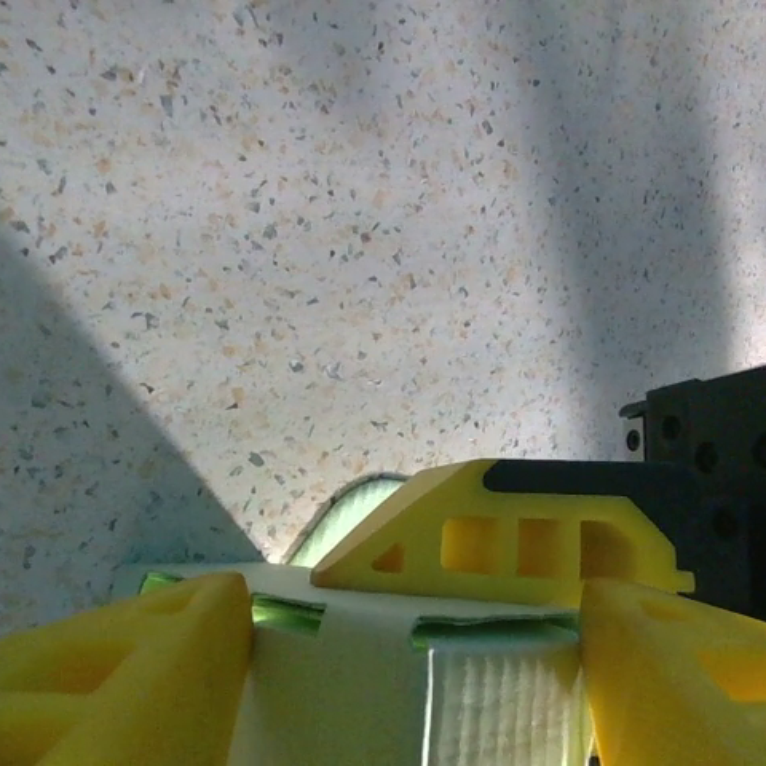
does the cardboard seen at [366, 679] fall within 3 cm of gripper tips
Yep.
